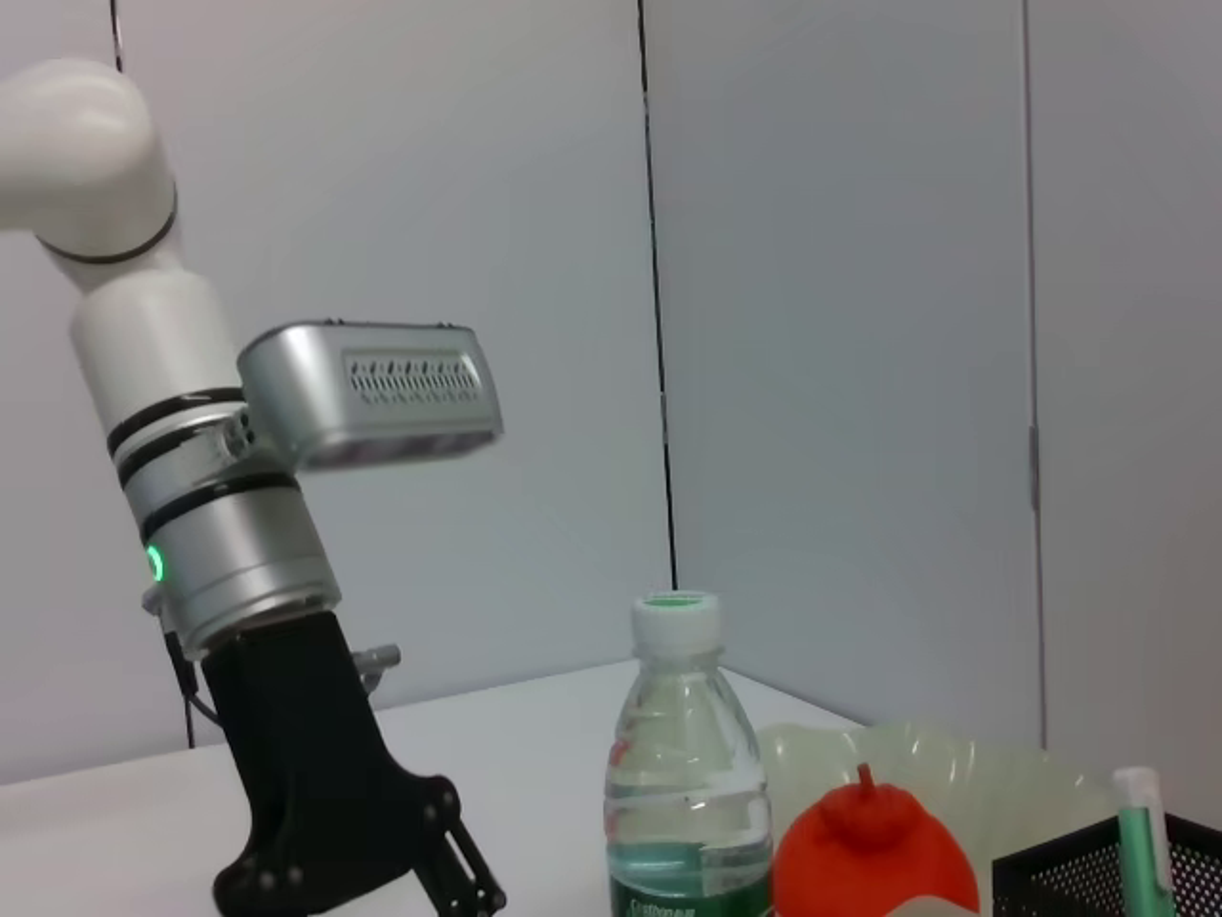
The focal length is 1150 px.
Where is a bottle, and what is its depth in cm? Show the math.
Position in the image: (667, 784)
Edges: (610, 754), (758, 754)
Apparent size = 758 − 610 = 148 px
True size ≈ 5.3 cm
Distance = focal length × true size ÷ apparent size = 1150 × 5.3 ÷ 148 = 41.2 cm
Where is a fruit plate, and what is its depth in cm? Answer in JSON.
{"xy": [1003, 784], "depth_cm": 57.9}
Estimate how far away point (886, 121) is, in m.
0.724
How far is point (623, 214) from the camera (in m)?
0.969
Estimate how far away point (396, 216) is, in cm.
88.8
